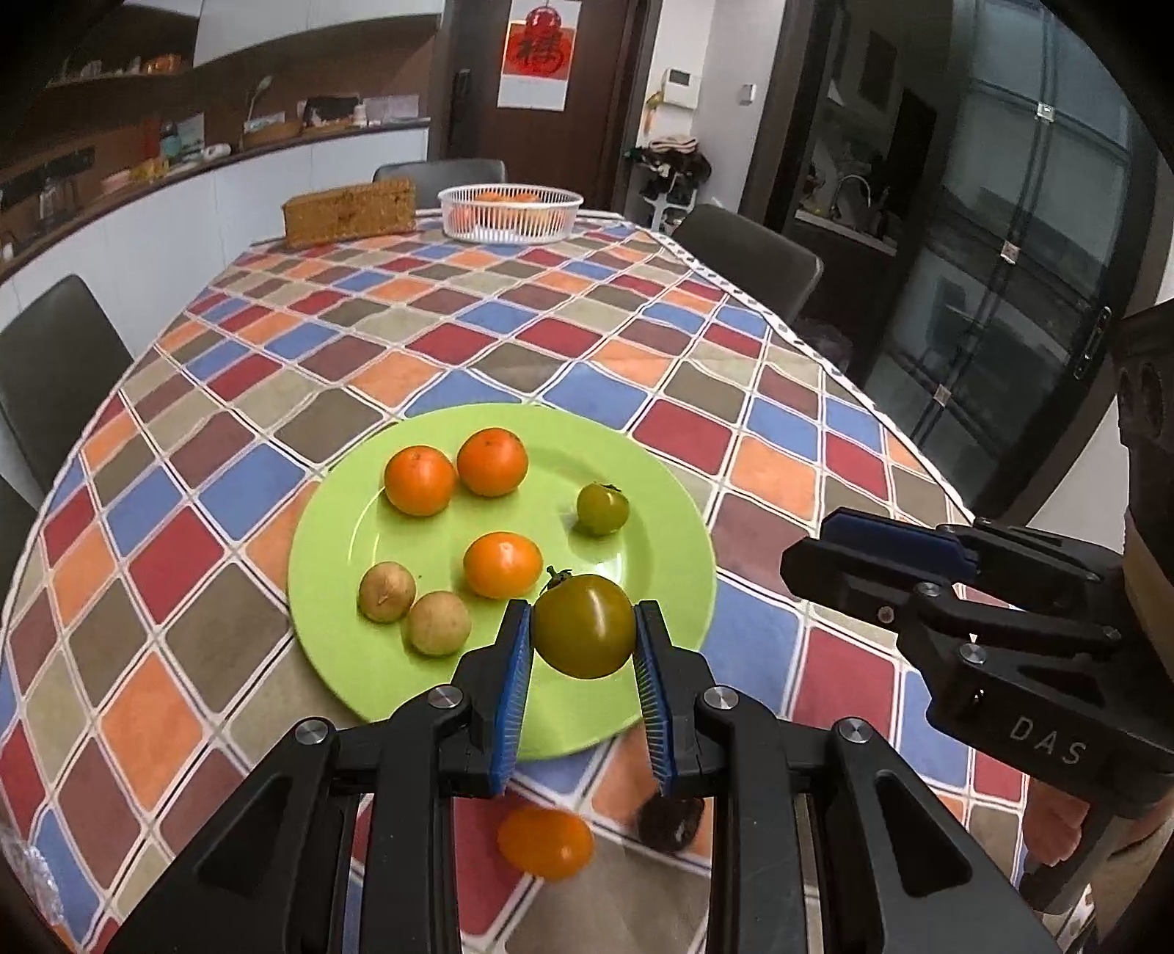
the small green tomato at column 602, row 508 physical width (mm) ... 29
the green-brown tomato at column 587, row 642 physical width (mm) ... 26
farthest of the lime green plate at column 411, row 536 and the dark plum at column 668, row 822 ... lime green plate
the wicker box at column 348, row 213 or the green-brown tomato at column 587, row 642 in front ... green-brown tomato
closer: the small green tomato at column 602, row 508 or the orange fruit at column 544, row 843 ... orange fruit
